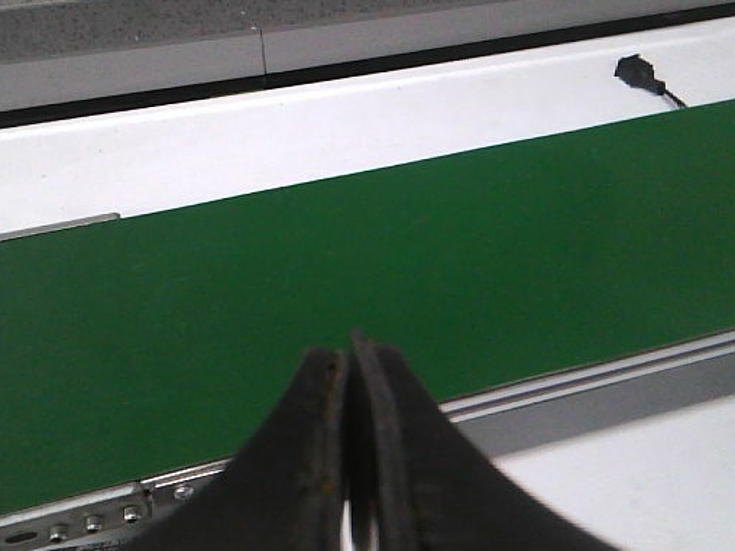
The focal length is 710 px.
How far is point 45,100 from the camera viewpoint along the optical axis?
52.1cm

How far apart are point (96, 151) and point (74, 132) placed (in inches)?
1.15

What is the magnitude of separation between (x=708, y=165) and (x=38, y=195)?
16.56 inches

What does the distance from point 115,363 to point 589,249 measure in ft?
0.774

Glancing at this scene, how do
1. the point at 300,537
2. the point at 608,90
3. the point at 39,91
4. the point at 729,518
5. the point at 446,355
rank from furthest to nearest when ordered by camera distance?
1. the point at 608,90
2. the point at 39,91
3. the point at 729,518
4. the point at 446,355
5. the point at 300,537

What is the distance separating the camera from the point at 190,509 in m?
0.071

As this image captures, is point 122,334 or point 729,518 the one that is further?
point 729,518

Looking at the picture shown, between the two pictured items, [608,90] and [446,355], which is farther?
[608,90]

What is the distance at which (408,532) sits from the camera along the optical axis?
0.070 metres

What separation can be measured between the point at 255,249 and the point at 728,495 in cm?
26.1

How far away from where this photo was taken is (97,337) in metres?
0.329

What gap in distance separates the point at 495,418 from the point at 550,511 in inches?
10.50

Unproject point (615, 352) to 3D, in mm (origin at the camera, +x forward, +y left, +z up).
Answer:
(327, -111, -34)

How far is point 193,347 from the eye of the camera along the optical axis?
1.070 feet

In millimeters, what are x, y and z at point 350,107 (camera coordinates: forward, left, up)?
(540, 13, 129)

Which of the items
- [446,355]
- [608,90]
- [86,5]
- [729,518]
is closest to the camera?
[446,355]

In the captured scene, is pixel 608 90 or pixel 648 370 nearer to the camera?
pixel 648 370

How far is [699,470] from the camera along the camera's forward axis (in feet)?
1.202

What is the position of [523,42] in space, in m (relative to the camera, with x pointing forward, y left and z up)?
(0.594, -0.131, 0.196)

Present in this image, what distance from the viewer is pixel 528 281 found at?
35.1 centimetres

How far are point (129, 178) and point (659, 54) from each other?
0.432 meters

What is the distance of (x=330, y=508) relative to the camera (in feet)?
0.249

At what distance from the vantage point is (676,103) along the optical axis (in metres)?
0.539
